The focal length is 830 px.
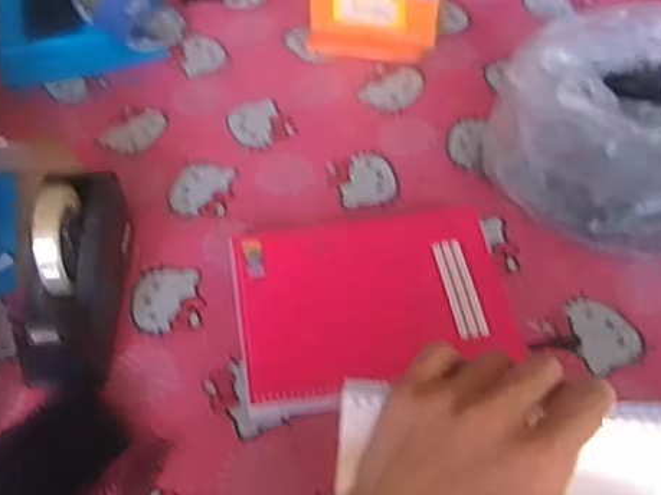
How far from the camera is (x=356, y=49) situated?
1102 mm

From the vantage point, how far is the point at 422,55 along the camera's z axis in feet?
3.489

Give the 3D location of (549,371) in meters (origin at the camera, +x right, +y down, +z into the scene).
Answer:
(0.095, 0.055, 0.370)

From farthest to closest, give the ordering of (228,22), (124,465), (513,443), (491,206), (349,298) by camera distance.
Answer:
(228,22)
(491,206)
(349,298)
(124,465)
(513,443)

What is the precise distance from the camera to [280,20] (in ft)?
3.776

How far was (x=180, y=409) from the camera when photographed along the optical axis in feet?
2.492

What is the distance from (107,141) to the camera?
0.997 meters

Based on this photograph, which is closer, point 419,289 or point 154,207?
point 419,289

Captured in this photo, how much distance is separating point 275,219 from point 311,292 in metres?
0.127

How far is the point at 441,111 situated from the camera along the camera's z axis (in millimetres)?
1021

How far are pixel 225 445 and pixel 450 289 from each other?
0.263 meters

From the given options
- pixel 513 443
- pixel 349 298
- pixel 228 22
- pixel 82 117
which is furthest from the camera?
pixel 228 22

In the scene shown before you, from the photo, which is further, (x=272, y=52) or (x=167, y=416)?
(x=272, y=52)

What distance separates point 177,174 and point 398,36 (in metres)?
0.355

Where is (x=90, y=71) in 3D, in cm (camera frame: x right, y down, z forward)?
(-32.1, -23.6, 109.3)

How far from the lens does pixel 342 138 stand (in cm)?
99.3

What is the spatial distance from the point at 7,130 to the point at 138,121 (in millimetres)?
166

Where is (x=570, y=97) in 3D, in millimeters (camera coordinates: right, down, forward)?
(219, -138, 794)

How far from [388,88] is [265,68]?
6.50 inches

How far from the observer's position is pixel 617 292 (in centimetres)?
83.9

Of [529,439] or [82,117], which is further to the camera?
[82,117]

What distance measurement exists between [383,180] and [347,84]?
177 mm

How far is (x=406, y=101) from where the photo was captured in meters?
1.034
